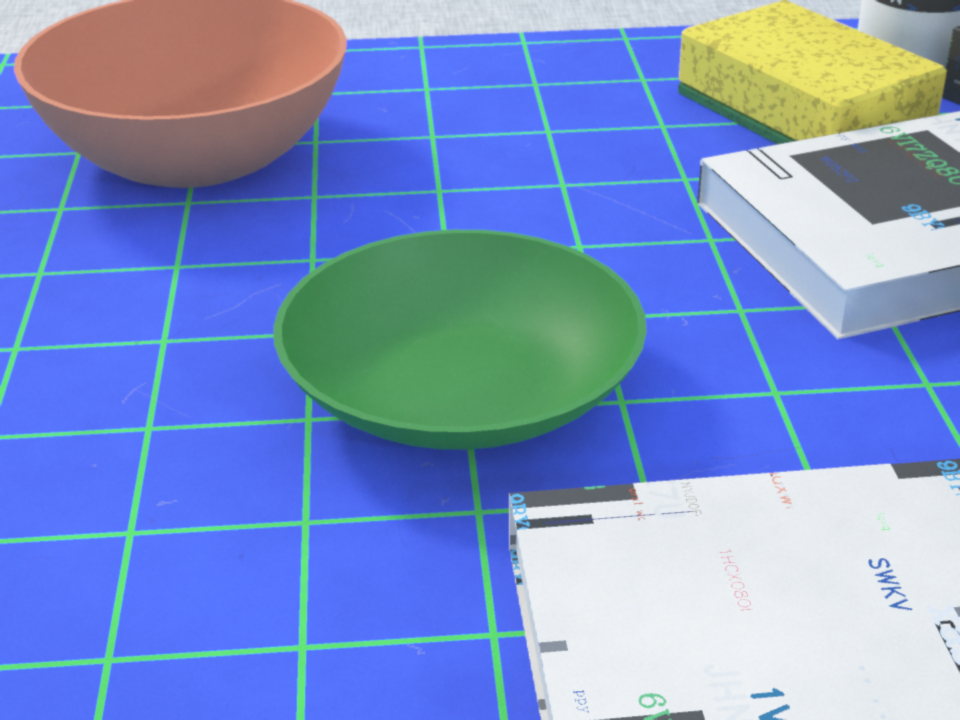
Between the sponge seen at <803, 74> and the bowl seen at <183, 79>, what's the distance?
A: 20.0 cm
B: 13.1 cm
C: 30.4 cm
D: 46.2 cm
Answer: C
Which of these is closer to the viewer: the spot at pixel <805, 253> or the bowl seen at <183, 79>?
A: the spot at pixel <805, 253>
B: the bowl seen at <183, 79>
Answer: A
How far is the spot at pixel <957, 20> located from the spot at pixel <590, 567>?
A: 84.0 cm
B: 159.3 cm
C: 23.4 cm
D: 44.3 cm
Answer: D
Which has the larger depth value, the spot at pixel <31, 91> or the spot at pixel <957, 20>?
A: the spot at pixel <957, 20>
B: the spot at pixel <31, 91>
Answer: A
